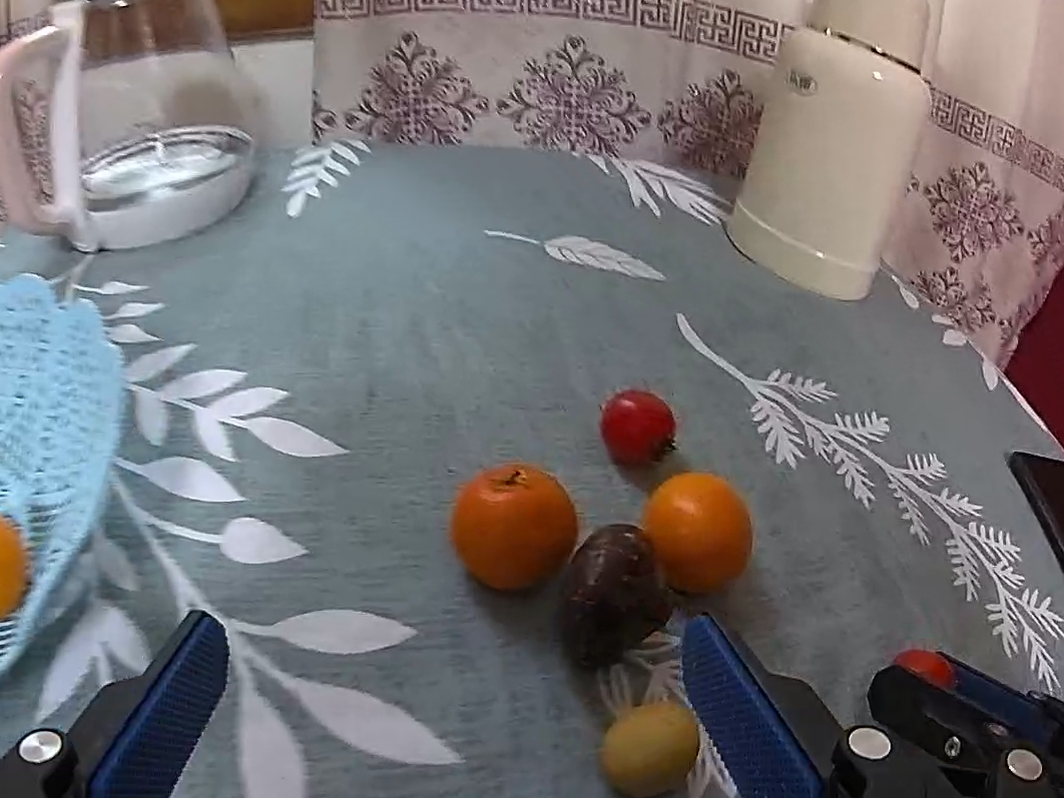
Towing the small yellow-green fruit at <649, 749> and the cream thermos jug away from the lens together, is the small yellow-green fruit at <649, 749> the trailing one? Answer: yes
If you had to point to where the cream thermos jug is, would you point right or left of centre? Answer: right
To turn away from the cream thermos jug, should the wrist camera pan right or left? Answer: left
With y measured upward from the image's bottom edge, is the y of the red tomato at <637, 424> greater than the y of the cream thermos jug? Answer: no
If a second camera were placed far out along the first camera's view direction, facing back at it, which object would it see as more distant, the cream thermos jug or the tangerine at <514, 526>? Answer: the tangerine
